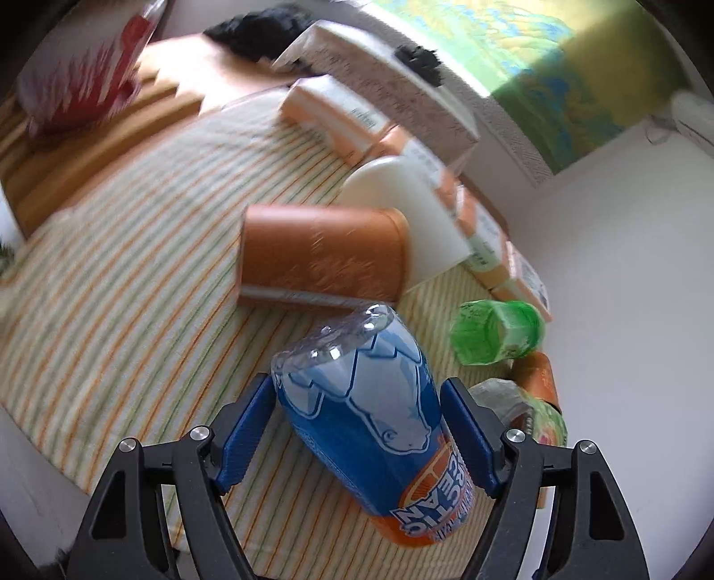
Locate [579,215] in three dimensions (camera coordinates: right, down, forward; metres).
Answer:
(1.179, -0.474, 1.054)

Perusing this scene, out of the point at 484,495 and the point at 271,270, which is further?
the point at 484,495

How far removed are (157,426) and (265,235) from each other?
0.368 feet

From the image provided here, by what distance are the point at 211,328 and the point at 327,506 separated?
0.127 metres

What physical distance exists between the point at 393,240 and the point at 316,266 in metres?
0.045

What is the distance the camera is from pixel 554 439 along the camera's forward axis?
16.1 cm

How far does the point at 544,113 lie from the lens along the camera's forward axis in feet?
3.213

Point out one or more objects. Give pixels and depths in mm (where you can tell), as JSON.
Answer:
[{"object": "brown paper cup", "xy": [321, 254], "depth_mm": 129}, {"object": "blue-and-orange cup", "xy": [379, 428], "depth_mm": 89}, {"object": "green cup", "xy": [496, 333], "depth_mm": 218}, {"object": "white cup", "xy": [406, 210]}]

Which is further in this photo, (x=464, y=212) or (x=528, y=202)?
(x=528, y=202)

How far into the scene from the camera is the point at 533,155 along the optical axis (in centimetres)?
120.6

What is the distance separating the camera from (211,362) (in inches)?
5.18

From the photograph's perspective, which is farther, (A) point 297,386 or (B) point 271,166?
(B) point 271,166

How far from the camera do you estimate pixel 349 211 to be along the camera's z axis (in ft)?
0.478

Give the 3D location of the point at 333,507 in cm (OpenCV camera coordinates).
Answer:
(-1.6, 12.6, 13.6)

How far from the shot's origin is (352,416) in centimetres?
8.8

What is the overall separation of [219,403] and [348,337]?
87mm

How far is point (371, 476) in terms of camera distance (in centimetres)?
9.4

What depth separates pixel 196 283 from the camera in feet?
0.464
